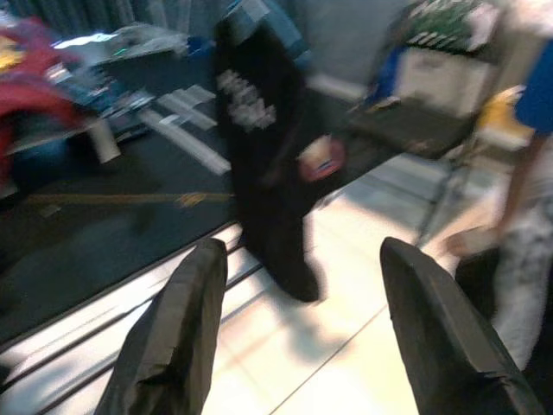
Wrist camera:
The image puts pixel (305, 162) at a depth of 59.5 centimeters.
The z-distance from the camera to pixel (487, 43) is 111.2 centimeters.
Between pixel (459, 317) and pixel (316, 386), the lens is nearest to pixel (459, 317).
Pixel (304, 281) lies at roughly 81.2 centimeters from the camera.
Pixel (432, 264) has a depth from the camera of 8.4 centimeters.
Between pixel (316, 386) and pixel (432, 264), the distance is 91.9 centimeters.
